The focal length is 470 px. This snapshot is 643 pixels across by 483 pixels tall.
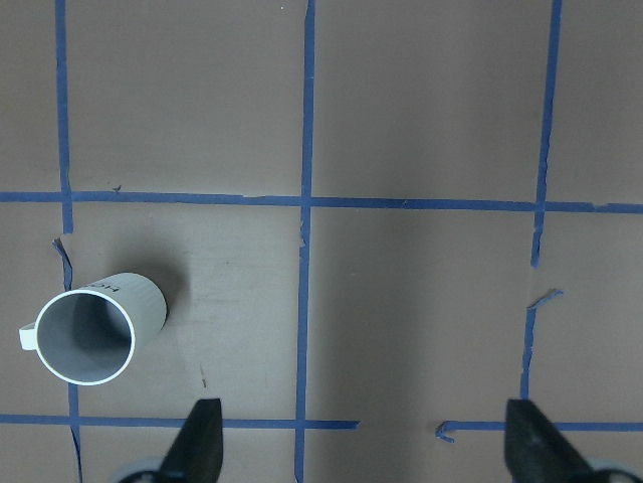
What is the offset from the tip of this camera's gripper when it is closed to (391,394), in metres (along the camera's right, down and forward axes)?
(0.059, 0.104, 0.337)

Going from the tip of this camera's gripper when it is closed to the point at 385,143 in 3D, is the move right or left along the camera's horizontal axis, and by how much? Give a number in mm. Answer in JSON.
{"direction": "right", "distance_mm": 49}

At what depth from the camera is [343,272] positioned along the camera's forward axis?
1.578 feet

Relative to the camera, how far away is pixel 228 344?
0.488 m

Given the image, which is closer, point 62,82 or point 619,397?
point 62,82

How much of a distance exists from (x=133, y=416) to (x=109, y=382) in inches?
1.73

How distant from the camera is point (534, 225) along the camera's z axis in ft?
1.573

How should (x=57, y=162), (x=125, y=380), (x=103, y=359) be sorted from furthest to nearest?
(x=125, y=380) > (x=57, y=162) > (x=103, y=359)

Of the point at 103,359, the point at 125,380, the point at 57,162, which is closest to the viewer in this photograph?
the point at 103,359

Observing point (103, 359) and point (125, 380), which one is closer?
point (103, 359)

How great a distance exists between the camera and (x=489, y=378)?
0.498 meters

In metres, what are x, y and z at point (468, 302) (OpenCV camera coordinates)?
(0.151, 0.062, 0.487)

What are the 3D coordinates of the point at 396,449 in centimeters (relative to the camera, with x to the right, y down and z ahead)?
(7.8, 22.3, 50.5)

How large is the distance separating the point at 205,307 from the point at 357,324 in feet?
0.521

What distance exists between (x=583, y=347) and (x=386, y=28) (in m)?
0.388

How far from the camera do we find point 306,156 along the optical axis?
0.466 meters

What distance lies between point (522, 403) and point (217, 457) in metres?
0.093

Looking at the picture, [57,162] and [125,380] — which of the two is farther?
[125,380]

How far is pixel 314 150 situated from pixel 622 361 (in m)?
0.398

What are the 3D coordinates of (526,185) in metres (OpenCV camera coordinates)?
(0.206, -0.059, 0.475)

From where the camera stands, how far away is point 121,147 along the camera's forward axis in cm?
46.1

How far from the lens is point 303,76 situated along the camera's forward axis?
0.457 meters

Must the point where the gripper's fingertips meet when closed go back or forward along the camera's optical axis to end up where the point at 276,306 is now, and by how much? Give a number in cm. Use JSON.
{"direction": "forward", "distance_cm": 32.4}

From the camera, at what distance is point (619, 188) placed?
47.7 cm

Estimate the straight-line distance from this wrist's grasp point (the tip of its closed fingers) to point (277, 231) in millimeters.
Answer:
328

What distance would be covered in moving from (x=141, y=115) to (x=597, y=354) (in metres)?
0.533

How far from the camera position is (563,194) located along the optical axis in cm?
47.7
